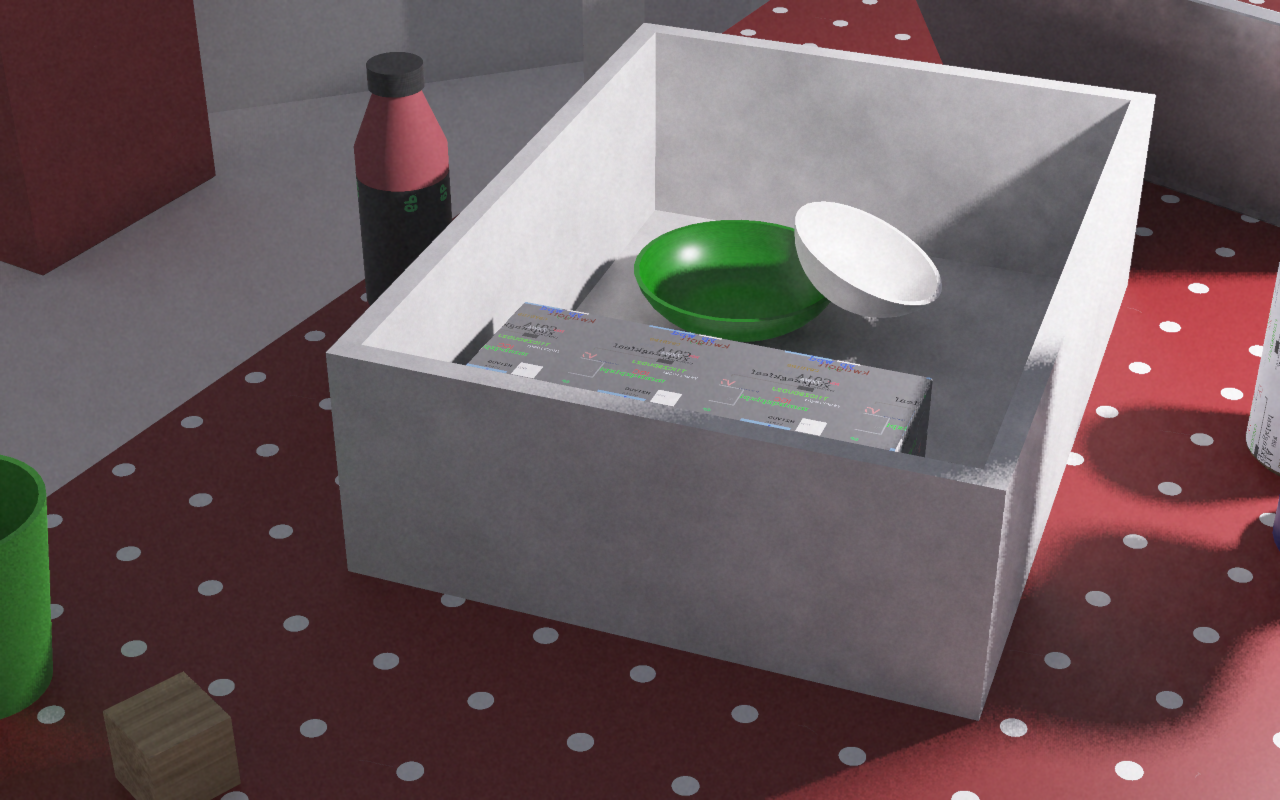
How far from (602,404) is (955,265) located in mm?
404

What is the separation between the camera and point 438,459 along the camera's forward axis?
0.88 metres

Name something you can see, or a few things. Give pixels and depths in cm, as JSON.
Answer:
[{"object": "cube", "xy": [172, 743], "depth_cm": 78.8}]

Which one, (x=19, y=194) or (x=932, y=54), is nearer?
(x=932, y=54)

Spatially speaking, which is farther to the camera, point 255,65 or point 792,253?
point 255,65

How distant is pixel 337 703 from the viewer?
0.86 m

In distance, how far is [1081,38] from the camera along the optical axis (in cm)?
118.1

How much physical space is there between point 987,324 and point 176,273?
203.8cm

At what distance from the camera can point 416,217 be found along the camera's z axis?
1.08 meters

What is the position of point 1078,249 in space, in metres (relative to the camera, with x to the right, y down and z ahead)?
(0.209, -0.072, 0.953)

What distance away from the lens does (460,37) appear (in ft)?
11.51

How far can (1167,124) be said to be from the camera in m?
1.21

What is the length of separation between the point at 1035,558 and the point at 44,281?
2.27 metres

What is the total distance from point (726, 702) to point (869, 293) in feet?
0.90

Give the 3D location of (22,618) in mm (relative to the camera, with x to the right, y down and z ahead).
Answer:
(-257, 91, 833)

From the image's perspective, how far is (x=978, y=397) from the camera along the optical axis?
1060mm

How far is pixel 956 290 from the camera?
1.16m

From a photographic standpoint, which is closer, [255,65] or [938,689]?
[938,689]
